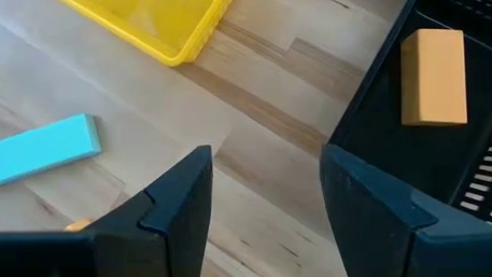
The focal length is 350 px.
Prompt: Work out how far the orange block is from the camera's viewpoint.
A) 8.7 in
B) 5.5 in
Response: A) 8.7 in

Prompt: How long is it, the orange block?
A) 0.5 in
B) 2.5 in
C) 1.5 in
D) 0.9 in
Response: B) 2.5 in

